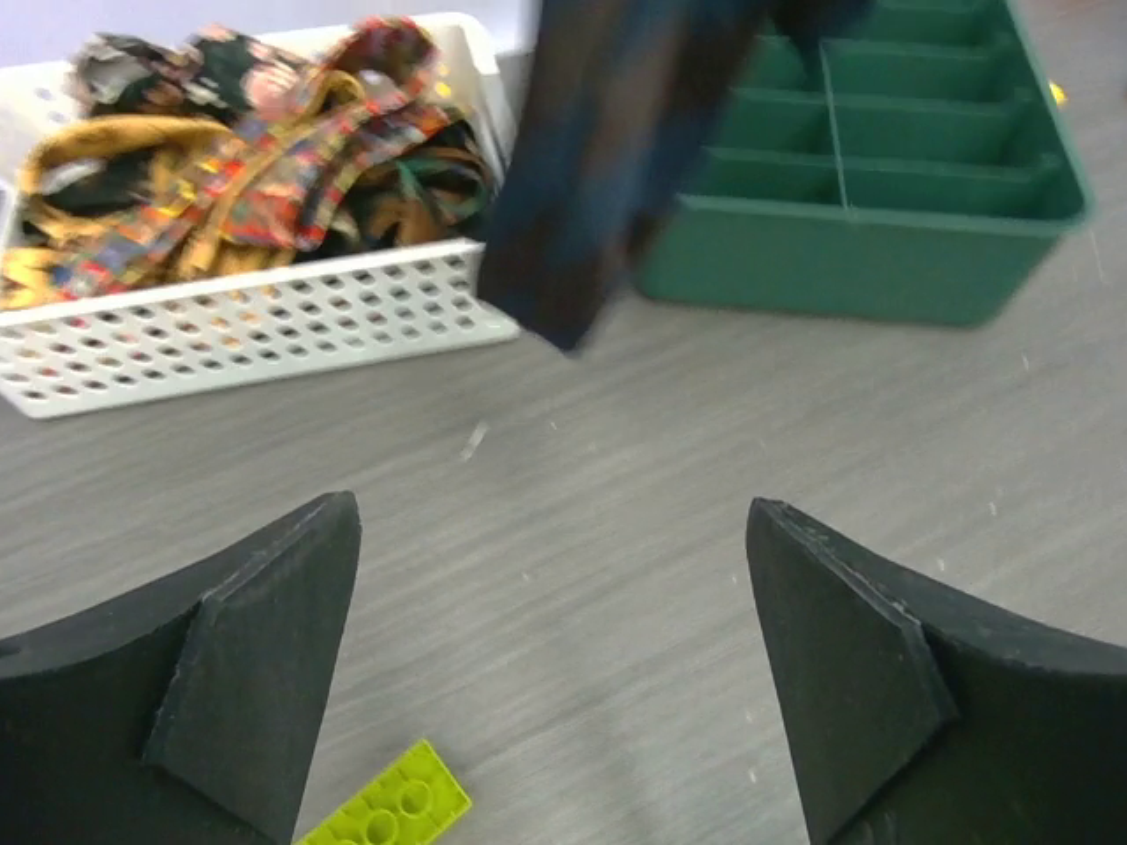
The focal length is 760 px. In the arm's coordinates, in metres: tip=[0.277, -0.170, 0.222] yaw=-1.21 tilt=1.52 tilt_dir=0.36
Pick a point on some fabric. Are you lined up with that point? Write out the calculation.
Fabric: at (638, 60)
Spot straight below the gripper: (554, 764)
Gap right in the image ≈ 0.021 m
Gap up in the image ≈ 0.097 m
Image right, in the arm's axes = (cos(yaw), sin(yaw)) = (cos(-1.21), sin(-1.21)) = (0.353, -0.936)
Image up, in the arm's axes = (-sin(yaw), cos(yaw)) = (0.936, 0.353)
Move = gap right × image right + gap up × image up = 0.021 × (0.353, -0.936) + 0.097 × (0.936, 0.353) = (0.098, 0.015) m
Goal = tip + move = (0.277, -0.170) + (0.098, 0.015) = (0.375, -0.155) m
Distance to move = √(0.098² + 0.015²) = 0.099 m
Lined up (within 0.02 m)? 0.099 ≥ 0.02, so no
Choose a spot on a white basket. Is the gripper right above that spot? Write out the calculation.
White basket: at (150, 344)
Spot straight below the gripper: (554, 764)
Gap right in the image ≈ -0.199 m
Gap up in the image ≈ 0.180 m
Image right, in the arm's axes = (cos(yaw), sin(yaw)) = (cos(-1.21), sin(-1.21)) = (0.353, -0.936)
Image up, in the arm's axes = (-sin(yaw), cos(yaw)) = (0.936, 0.353)
Move = gap right × image right + gap up × image up = -0.199 × (0.353, -0.936) + 0.180 × (0.936, 0.353) = (0.098, 0.250) m
Goal = tip + move = (0.277, -0.170) + (0.098, 0.250) = (0.375, 0.080) m
Distance to move = √(0.098² + 0.250²) = 0.269 m
Lined up (within 0.02 m)? 0.269 ≥ 0.02, so no
